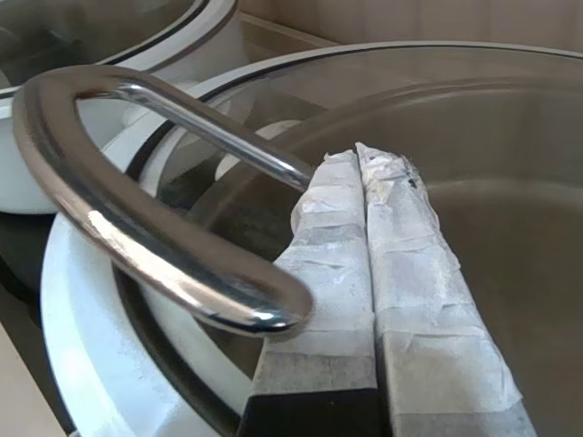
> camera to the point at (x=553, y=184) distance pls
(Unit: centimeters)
31.9 cm, roughly.
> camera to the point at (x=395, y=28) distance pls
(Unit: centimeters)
54.9 cm, roughly.
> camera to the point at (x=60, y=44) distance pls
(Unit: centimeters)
63.5 cm, roughly.
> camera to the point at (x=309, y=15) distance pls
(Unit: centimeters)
64.5 cm, roughly.
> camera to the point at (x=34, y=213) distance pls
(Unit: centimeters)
52.6 cm, roughly.
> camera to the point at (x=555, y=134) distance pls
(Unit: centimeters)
31.3 cm, roughly.
